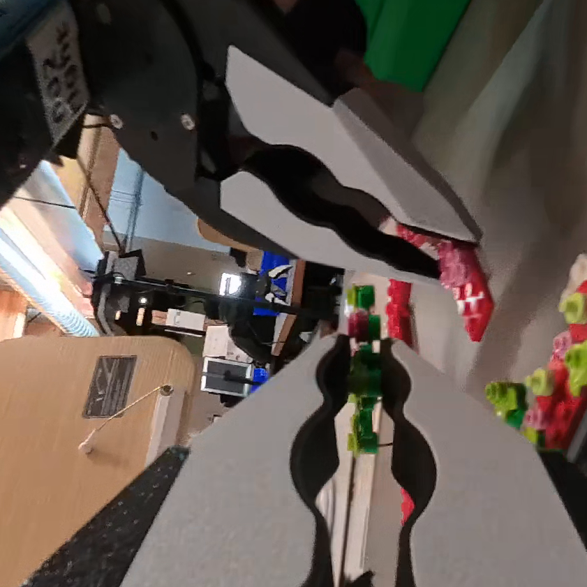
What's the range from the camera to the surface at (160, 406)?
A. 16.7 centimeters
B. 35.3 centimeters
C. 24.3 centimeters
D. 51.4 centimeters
D

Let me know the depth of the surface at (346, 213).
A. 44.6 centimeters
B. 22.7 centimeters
B

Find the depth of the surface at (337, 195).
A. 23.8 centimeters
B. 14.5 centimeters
A

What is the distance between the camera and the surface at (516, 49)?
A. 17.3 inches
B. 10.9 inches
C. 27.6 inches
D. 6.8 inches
B

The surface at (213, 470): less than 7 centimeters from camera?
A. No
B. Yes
A

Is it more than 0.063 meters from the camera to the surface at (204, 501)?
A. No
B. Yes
B

